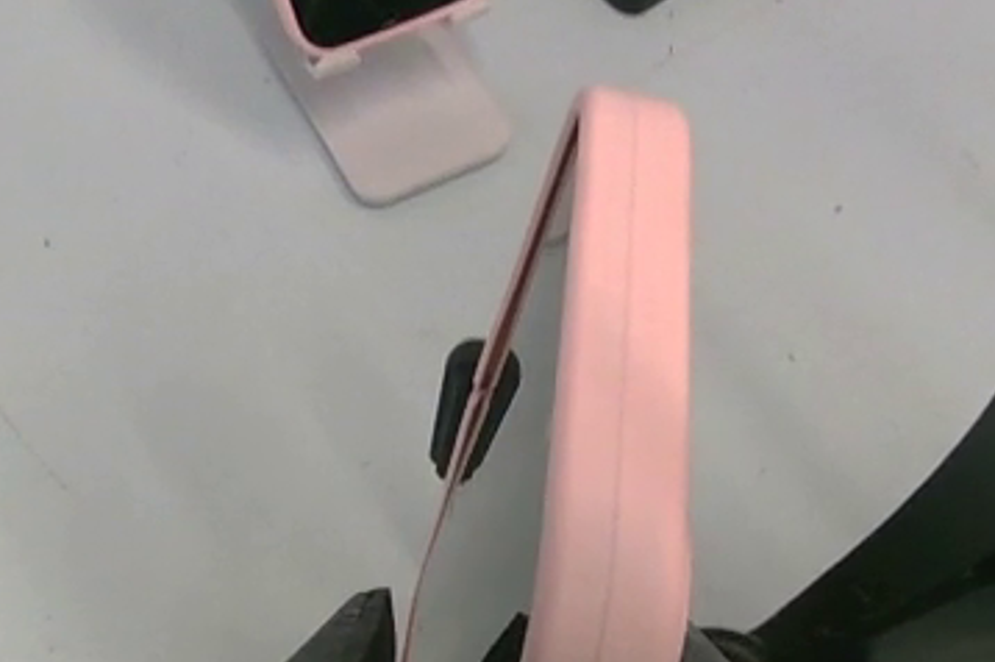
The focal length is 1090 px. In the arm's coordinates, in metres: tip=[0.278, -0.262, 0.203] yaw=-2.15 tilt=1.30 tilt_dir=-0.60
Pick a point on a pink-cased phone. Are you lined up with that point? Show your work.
Pink-cased phone: at (562, 524)
Going straight down, the gripper lands at: (507, 591)
Gap right in the picture ≈ 0.003 m
Gap up in the picture ≈ -0.012 m, ignoring height (the point only appears above the landing spot because of the viewpoint)
Picture right, in the arm's axes = (cos(yaw), sin(yaw)) = (cos(-2.15), sin(-2.15)) = (-0.547, -0.837)
Picture up, in the arm's axes = (-sin(yaw), cos(yaw)) = (0.837, -0.547)
Move = gap right × picture right + gap up × picture up = 0.003 × (-0.547, -0.837) + (-0.012) × (0.837, -0.547) = (-0.012, 0.004) m
Target = tip + move = (0.278, -0.262) + (-0.012, 0.004) = (0.266, -0.258) m
Distance to move = √((-0.012)² + 0.004²) = 0.013 m
Lined up (within 0.02 m)? 0.013 < 0.02, so yes
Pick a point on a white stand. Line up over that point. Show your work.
White stand: at (404, 112)
Going straight down, the gripper lands at: (507, 591)
Gap right in the picture ≈ -0.033 m
Gap up in the picture ≈ 0.248 m
Picture right, in the arm's axes = (cos(yaw), sin(yaw)) = (cos(-2.15), sin(-2.15)) = (-0.547, -0.837)
Picture up, in the arm's axes = (-sin(yaw), cos(yaw)) = (0.837, -0.547)
Move = gap right × picture right + gap up × picture up = -0.033 × (-0.547, -0.837) + 0.248 × (0.837, -0.547) = (0.226, -0.108) m
Target = tip + move = (0.278, -0.262) + (0.226, -0.108) = (0.504, -0.370) m
Distance to move = √(0.226² + (-0.108)²) = 0.250 m
Lined up to begin with (within 0.02 m)? 0.250 ≥ 0.02, so no
